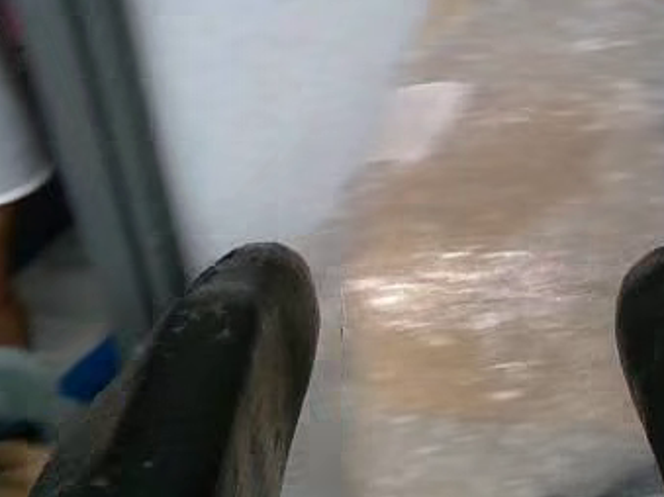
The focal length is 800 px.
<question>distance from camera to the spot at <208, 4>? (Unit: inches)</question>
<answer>I'd estimate 28.1 inches.</answer>
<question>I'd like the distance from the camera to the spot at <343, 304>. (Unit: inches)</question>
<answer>8.7 inches from the camera.</answer>
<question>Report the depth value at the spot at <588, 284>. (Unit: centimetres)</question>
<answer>It's about 18.9 centimetres away.</answer>
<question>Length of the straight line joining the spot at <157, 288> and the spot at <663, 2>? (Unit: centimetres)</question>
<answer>I'd say 66.4 centimetres.</answer>
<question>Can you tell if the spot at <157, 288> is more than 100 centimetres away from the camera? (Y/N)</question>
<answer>N</answer>
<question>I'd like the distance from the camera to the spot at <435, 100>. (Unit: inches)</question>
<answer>I'd say 9.2 inches.</answer>
